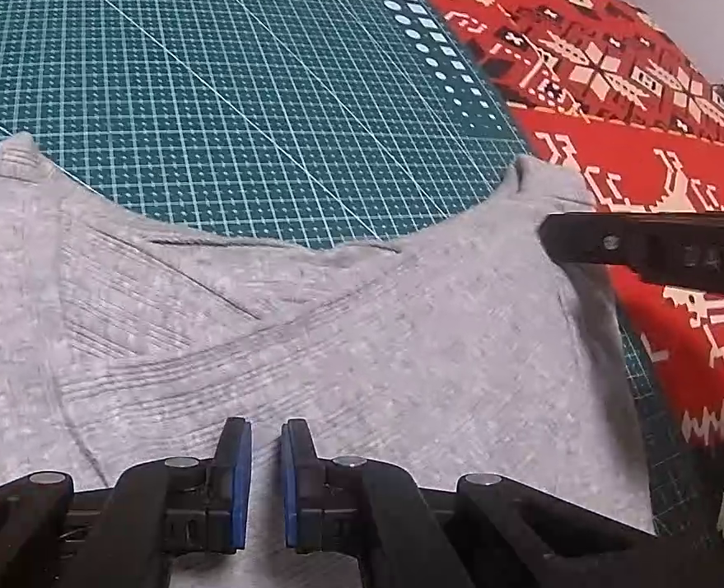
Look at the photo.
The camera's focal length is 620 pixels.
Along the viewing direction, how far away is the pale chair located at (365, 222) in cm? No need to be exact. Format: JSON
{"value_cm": null}
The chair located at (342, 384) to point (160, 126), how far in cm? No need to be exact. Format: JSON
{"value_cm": null}
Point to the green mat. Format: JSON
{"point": [221, 81]}
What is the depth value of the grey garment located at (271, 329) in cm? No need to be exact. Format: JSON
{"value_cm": 18}
